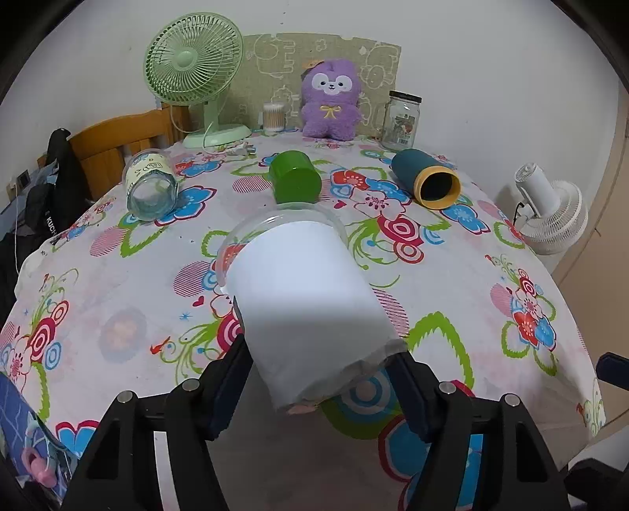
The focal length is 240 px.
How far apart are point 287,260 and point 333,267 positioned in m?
0.017

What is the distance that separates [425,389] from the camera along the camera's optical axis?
72mm

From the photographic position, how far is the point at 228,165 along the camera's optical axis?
344 mm

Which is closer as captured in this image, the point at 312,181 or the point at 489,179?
the point at 312,181

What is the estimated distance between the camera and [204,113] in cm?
43.2

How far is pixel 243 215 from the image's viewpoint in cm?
23.8

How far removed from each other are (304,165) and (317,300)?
7.31 inches

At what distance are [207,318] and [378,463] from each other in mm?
136

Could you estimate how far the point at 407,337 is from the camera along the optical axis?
149mm

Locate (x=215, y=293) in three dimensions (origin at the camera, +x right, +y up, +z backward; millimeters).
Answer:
(-73, -13, -165)

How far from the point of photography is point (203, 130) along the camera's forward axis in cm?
48.1

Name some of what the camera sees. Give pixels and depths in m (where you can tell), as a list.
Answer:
- glass jar (401, 119)
- clear plastic cup (228, 251)
- green cup (295, 178): 0.228 m
- purple plush toy (331, 104): 0.432 m
- green desk fan (193, 74)
- white fan (550, 210)

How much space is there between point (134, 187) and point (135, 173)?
0.021 meters

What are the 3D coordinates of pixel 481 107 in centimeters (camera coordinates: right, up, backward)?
(46.9, 47.6, -44.3)

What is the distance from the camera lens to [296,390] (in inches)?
2.69

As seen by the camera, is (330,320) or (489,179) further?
(489,179)

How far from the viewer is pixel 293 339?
0.254ft
